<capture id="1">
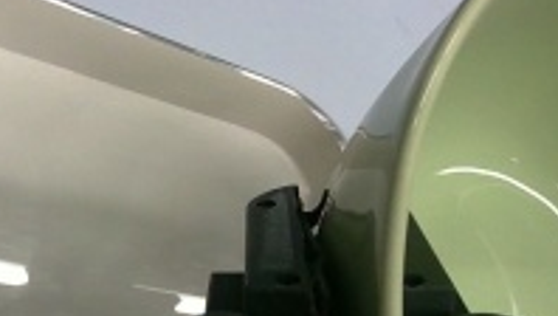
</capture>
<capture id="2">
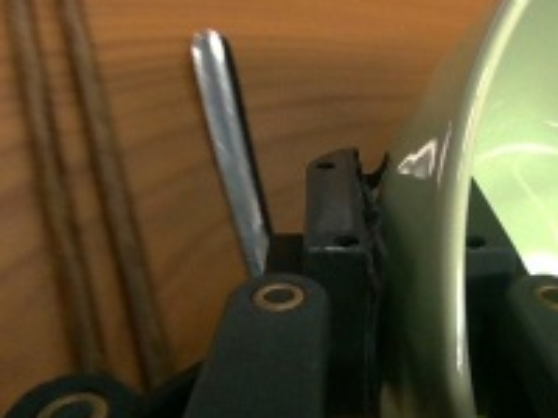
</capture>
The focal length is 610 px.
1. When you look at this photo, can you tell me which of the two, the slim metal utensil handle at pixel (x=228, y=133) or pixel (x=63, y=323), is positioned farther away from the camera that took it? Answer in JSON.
{"answer": "slim metal utensil handle at pixel (x=228, y=133)"}
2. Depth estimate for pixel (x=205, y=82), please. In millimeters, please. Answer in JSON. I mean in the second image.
{"answer_mm": 149}
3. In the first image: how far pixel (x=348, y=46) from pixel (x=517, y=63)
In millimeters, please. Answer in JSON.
{"answer_mm": 125}
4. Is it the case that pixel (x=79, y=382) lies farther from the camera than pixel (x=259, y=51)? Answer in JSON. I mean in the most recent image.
{"answer": false}
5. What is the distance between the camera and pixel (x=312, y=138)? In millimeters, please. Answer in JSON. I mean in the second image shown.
{"answer_mm": 156}
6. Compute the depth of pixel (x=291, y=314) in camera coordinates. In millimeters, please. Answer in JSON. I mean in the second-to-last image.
{"answer_mm": 77}
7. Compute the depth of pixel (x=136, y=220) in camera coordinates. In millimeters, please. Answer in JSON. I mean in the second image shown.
{"answer_mm": 132}
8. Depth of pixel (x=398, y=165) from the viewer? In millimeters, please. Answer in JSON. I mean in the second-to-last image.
{"answer_mm": 76}
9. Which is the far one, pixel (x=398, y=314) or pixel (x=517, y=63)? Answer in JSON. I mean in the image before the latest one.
{"answer": "pixel (x=517, y=63)"}
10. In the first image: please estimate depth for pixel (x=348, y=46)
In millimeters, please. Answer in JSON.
{"answer_mm": 261}
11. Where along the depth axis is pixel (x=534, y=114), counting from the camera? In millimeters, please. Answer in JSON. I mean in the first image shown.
{"answer_mm": 161}
